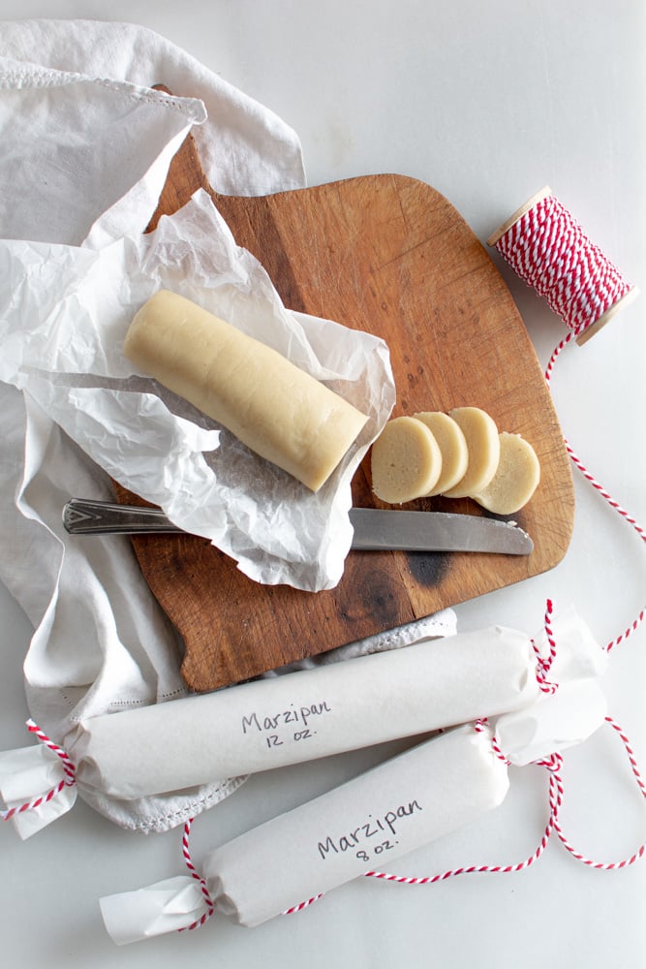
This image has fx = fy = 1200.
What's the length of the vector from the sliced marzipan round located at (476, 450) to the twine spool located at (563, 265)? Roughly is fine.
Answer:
approximately 10 centimetres
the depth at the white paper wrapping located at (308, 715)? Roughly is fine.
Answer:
approximately 55 centimetres
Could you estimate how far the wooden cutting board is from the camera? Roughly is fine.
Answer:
approximately 59 centimetres
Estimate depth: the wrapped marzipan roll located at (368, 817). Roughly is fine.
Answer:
approximately 56 centimetres
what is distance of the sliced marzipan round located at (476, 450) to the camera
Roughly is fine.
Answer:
approximately 57 centimetres
